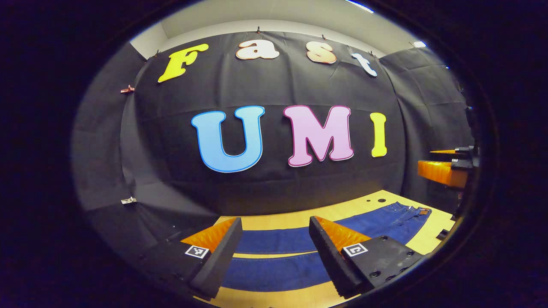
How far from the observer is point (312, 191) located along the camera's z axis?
68.3 cm

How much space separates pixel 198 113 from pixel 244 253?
27.43 inches

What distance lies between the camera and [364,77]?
60.0 cm

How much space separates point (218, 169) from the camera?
0.58 m

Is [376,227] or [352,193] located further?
[352,193]

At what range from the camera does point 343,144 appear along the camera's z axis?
619 mm

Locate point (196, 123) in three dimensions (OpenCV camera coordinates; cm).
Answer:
(-35.0, -16.8, 53.8)

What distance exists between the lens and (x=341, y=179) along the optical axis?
0.69 metres

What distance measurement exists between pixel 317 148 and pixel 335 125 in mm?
163

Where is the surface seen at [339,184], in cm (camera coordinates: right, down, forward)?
(37.1, 17.8, 69.1)

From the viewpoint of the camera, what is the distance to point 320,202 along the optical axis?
0.70m

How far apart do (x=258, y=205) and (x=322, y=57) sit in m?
1.04

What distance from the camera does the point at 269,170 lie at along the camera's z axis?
61.9cm

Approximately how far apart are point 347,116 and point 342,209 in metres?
0.58

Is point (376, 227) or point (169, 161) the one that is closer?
point (376, 227)

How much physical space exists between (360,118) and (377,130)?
179 mm

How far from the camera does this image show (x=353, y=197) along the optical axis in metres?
0.72

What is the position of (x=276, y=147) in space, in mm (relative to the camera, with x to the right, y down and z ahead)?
(12, -44, 599)

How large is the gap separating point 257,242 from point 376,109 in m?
1.02

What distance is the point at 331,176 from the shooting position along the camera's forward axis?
676mm

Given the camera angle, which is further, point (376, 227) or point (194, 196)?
point (194, 196)
